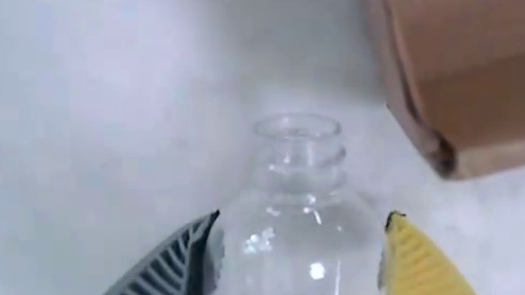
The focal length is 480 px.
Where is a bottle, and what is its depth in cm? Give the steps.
Position in the image: (308, 255)
Edge pixels: (206, 262), (383, 262)
Span in the image = 383 - 206 = 177 px
Actual span: about 4.8 cm
Distance from the camera = focal length * actual span / span in the image = 480 * 4.8 / 177 = 13.0 cm
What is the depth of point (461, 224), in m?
0.13
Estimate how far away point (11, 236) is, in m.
0.14
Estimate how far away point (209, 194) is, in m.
0.13
